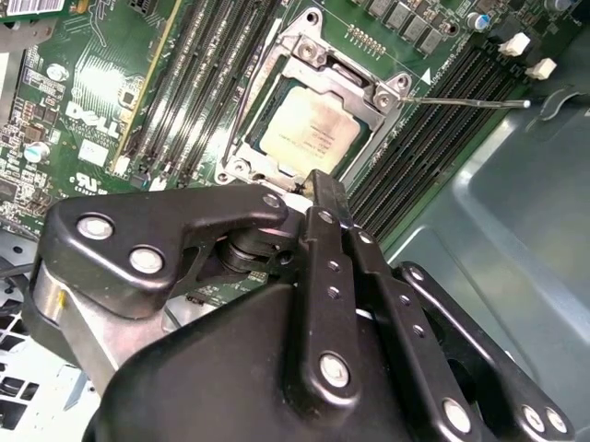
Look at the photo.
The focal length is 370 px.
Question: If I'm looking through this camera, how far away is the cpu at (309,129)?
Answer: 0.190 m

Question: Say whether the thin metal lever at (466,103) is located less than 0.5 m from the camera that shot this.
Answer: yes

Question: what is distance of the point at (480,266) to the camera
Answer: 0.179 m

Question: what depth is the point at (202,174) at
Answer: 0.207 m

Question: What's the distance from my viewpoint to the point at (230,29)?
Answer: 0.167 m

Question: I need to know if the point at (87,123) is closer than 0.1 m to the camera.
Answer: no

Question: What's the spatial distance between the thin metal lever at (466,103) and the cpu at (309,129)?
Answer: 0.084 m

